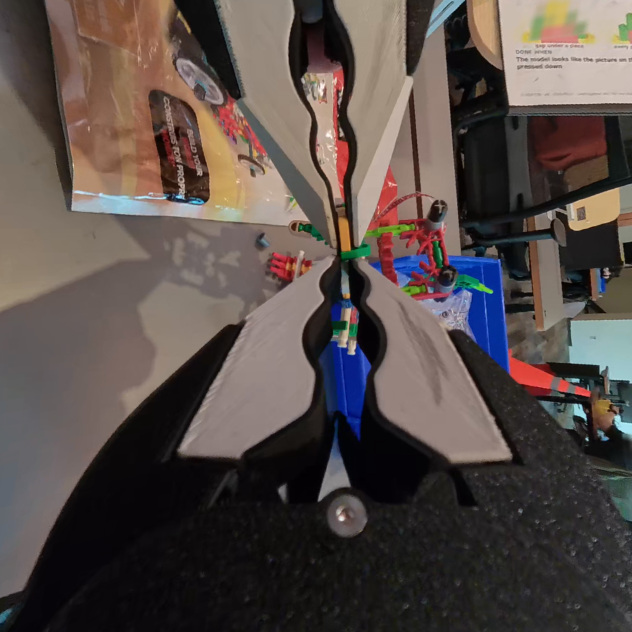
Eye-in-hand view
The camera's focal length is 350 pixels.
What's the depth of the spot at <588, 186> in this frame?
Around 1006 mm

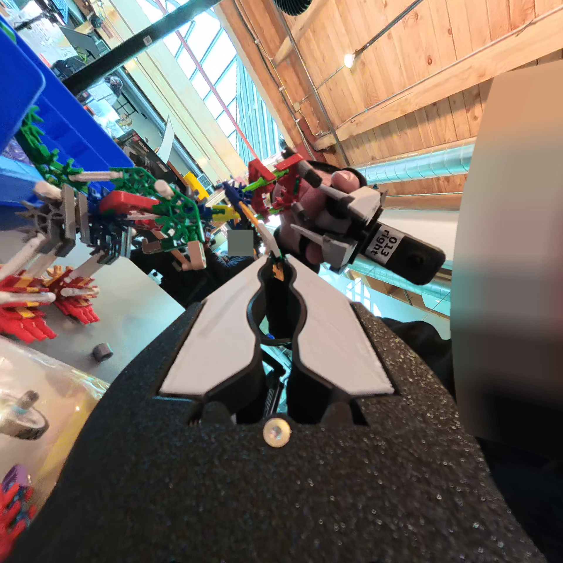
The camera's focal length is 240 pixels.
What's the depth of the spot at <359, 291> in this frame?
Around 4468 mm

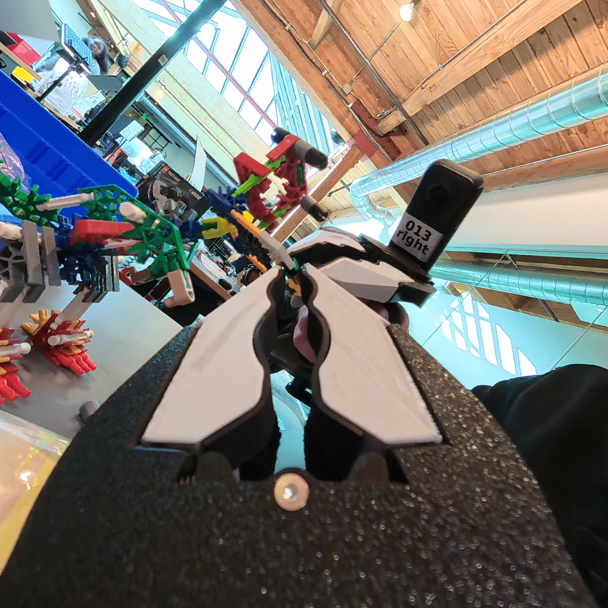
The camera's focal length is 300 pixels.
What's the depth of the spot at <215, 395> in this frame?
Around 72 mm

